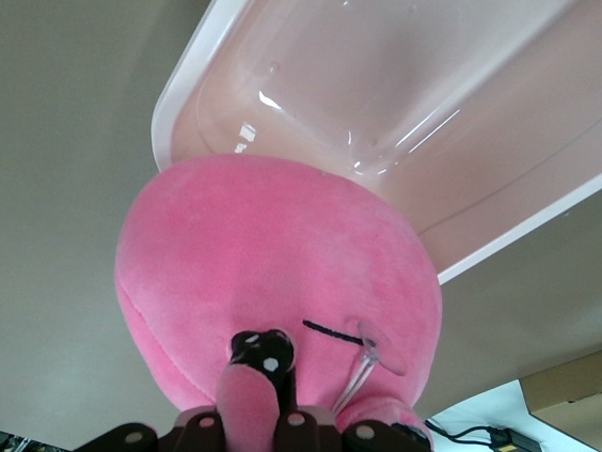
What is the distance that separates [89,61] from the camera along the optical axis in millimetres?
359

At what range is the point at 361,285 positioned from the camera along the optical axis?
0.620 feet

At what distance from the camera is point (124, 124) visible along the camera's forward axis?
0.398m

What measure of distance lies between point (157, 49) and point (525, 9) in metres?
0.293

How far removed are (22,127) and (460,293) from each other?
1.768 feet

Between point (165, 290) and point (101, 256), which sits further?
point (101, 256)

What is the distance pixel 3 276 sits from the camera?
0.560 meters

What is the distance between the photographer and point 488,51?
13.28 inches

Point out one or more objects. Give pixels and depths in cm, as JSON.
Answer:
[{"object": "box", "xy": [393, 75], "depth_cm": 35.1}, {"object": "toy", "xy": [275, 267], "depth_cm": 18.1}]

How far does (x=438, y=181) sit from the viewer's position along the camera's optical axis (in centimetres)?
37.0

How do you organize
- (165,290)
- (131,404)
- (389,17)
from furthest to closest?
1. (131,404)
2. (389,17)
3. (165,290)

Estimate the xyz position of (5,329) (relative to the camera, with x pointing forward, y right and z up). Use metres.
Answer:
(0.648, -0.480, -0.169)

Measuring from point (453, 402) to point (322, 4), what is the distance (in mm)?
692

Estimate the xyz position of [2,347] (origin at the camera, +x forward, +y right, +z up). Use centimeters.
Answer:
(68.6, -51.5, -21.0)

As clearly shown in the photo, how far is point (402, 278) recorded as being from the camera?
20.0 cm

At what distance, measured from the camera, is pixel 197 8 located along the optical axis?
325mm

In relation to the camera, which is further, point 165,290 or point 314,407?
point 165,290

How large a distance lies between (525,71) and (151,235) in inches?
12.24
